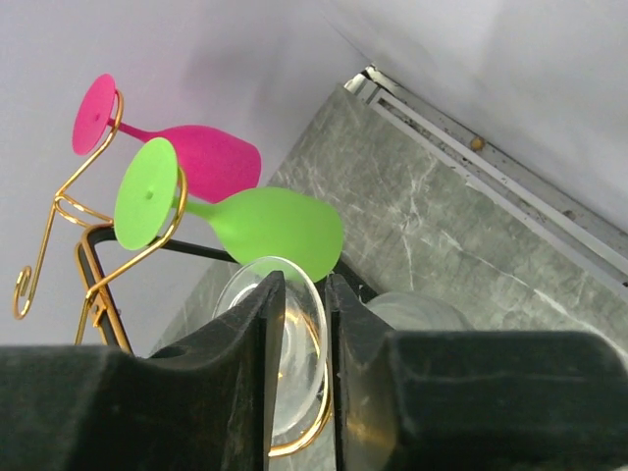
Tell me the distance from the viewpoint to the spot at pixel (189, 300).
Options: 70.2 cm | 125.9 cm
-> 70.2 cm
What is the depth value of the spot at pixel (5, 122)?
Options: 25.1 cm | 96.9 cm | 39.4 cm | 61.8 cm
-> 39.4 cm
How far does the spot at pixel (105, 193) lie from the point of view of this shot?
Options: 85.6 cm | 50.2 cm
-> 50.2 cm
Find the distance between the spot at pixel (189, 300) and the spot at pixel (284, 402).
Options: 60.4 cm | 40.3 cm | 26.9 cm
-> 60.4 cm
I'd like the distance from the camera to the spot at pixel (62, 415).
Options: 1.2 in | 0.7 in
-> 1.2 in
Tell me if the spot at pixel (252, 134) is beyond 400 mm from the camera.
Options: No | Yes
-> Yes
